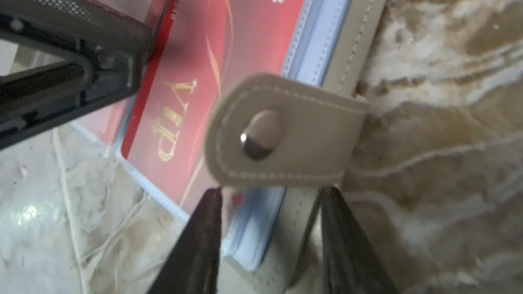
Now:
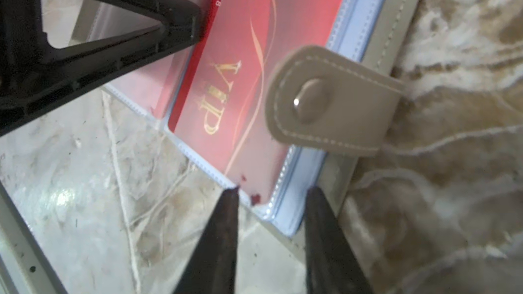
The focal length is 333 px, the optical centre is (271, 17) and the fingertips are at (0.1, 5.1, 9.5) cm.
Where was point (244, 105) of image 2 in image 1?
[201, 128]
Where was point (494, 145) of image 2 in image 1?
[463, 164]
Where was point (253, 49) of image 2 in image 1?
[209, 66]
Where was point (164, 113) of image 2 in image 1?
[115, 138]
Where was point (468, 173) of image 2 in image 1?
[437, 195]
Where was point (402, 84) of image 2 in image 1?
[366, 102]
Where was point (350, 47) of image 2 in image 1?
[312, 62]
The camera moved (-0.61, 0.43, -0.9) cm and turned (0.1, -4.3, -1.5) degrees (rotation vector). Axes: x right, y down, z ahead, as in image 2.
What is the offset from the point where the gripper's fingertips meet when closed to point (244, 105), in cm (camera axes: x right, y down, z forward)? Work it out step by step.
Match in image 1: (201, 128)
Lens distortion: small
With the camera's turn undone = (201, 128) rotated by (-0.1, 4.3, 1.5) degrees = (224, 126)
Shift in y = 126 - 105 = 21 px
Pixels from centre = 126 - 17 = 109 px
Depth = (focal length * move down - pixels from centre * move ahead) / shift = (333 * 0.43 - 109 * (-0.9)) / 21 = (143.19 - (-98.1)) / 21 = 241.29 / 21 = 11.5 cm
Right of the camera: about -0.9 cm
Down from the camera: about 2.8 cm
From the fingertips = (right, down, depth) - fingertips = (-0.9, 2.8, 11.5) - (0.1, 5.1, 9.5) = (-1.0, -2.3, 2.0) cm
Between the fingers? no
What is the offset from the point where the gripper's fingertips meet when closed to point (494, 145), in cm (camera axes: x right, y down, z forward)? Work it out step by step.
Match in image 1: (463, 164)
Lens distortion: small
With the camera's turn undone = (463, 164) rotated by (-0.1, 4.3, 1.5) degrees = (494, 177)
Shift in y = 177 - 145 = 32 px
Pixels from centre = 177 - 17 = 160 px
Depth = (focal length * move down - pixels from centre * move ahead) / shift = (333 * 0.43 - 160 * (-0.9)) / 32 = (143.19 - (-144)) / 32 = 287.19 / 32 = 9.0 cm
Right of the camera: about 6.0 cm
Down from the camera: about 3.2 cm
From the fingertips = (right, down, depth) - fingertips = (6.0, 3.2, 9.0) - (0.1, 5.1, 9.5) = (5.9, -1.9, -0.5) cm
Between the fingers? no
